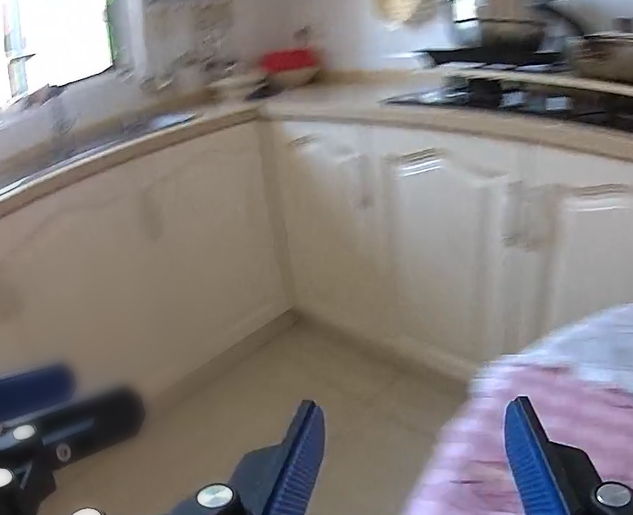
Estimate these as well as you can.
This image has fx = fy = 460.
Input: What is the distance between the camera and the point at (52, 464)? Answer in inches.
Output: approximately 4.5 inches
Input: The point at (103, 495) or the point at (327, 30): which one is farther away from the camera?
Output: the point at (327, 30)
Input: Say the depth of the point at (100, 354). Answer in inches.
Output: approximately 44.4 inches
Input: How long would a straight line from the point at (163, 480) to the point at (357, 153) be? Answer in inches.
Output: approximately 39.0 inches
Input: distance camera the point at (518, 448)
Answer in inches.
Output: approximately 3.7 inches
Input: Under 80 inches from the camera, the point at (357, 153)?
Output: yes
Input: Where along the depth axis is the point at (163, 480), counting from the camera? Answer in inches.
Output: approximately 42.5 inches
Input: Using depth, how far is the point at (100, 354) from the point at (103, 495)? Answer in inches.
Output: approximately 15.3 inches
